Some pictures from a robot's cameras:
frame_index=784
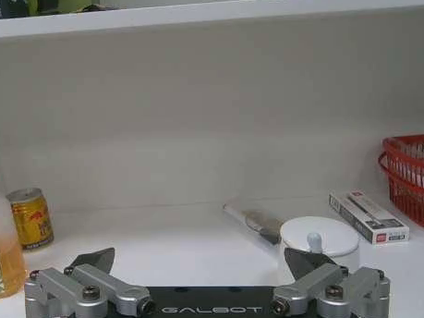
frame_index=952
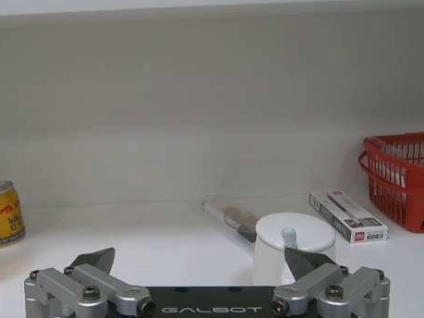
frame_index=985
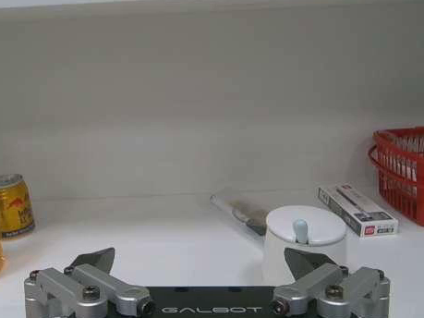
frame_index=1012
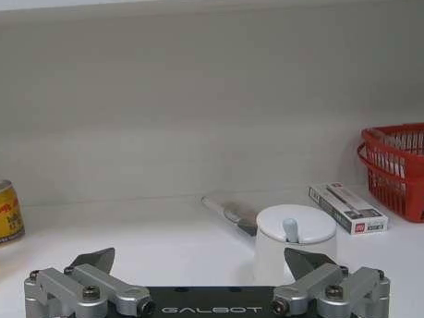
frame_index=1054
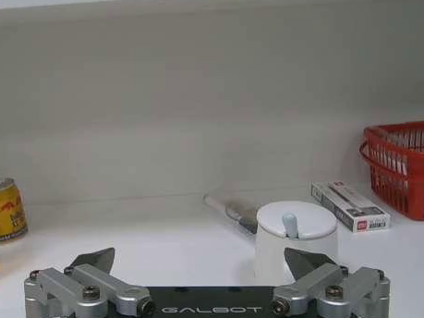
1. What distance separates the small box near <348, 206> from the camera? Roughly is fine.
0.59 metres.
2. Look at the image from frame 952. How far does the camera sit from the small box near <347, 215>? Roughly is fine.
0.60 metres.
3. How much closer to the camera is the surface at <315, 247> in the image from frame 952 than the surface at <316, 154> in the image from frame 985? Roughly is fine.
0.34 metres.
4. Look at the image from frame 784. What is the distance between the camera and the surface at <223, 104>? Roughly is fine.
0.67 metres.
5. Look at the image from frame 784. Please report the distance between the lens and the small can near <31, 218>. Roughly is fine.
0.55 metres.
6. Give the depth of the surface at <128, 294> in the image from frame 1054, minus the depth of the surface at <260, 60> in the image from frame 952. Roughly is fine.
-0.51 metres.
